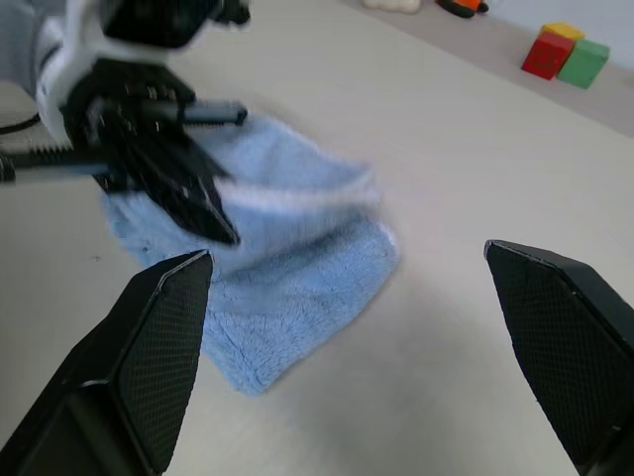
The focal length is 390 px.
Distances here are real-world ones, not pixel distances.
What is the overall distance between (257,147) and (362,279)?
0.370 ft

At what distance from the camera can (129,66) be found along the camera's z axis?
6.82 inches

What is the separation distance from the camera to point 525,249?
0.090 meters

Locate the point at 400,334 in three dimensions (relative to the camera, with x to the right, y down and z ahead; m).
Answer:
(0.048, 0.053, 0.216)

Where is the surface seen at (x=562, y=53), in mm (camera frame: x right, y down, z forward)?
(291, -217, 457)

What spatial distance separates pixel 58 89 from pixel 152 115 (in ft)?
0.147

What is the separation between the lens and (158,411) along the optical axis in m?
0.068

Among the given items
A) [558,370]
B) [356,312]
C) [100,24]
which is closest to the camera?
[558,370]

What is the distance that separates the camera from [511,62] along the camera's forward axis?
1.648 feet

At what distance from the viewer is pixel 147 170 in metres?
0.161

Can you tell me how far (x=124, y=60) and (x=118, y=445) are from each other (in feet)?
0.550

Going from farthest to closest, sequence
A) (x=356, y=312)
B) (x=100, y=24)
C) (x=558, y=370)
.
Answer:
(x=356, y=312) → (x=100, y=24) → (x=558, y=370)

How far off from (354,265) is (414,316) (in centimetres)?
4.5

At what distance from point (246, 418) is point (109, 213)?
151 mm

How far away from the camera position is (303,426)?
7.13 inches

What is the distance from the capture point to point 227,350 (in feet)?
0.645

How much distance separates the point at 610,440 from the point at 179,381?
0.244ft

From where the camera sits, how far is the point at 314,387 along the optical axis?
193 mm

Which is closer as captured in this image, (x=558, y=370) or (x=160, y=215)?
(x=558, y=370)

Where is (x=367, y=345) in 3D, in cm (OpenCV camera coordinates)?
(2.9, 5.8, 21.1)

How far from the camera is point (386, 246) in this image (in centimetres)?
24.6

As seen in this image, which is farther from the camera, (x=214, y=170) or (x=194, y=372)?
(x=214, y=170)
